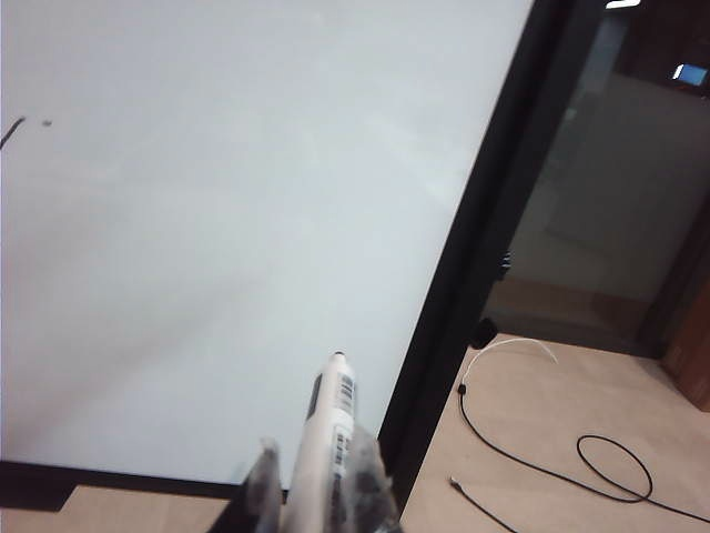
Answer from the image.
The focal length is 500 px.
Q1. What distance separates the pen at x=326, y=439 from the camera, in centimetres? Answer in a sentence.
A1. It's about 11 centimeters away.

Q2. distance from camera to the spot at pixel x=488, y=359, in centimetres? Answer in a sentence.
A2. That's 206 centimeters.

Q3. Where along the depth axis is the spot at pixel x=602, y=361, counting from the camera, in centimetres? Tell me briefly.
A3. Roughly 231 centimeters.

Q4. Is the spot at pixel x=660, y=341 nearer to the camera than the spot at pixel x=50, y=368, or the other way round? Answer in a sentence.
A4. The nearer one is the spot at pixel x=50, y=368.

